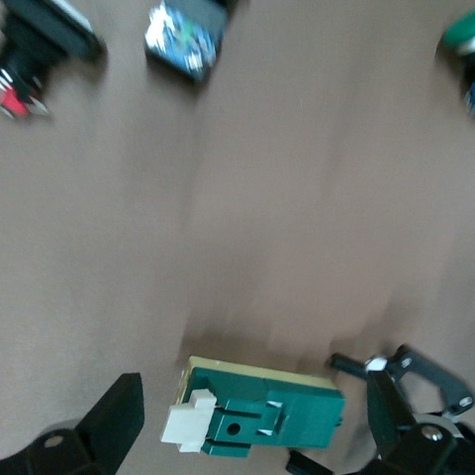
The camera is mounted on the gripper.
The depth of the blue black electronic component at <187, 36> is 21 centimeters.
